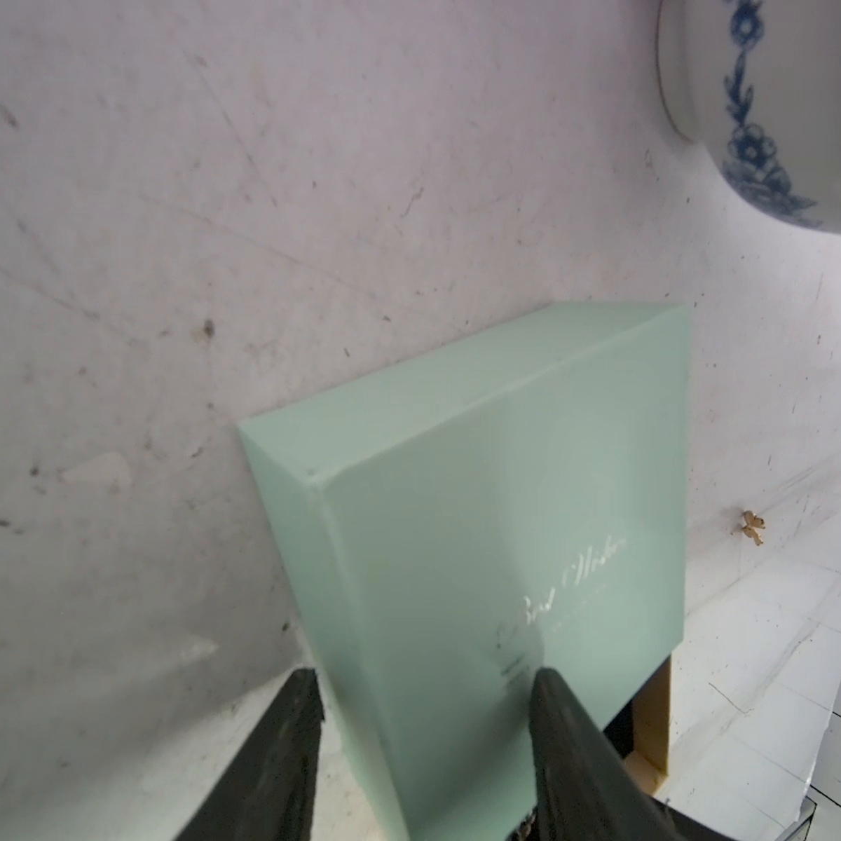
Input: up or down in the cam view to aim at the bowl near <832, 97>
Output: Shift up.
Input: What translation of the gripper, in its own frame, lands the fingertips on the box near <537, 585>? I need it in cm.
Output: Estimate: 2.4 centimetres right, 2.6 centimetres up and 0.0 centimetres back.
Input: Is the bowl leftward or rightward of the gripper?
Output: Right.
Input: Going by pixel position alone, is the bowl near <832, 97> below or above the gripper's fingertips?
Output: The bowl near <832, 97> appears above the gripper's fingertips in the 2D image.
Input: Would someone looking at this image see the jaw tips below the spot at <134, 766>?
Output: No.
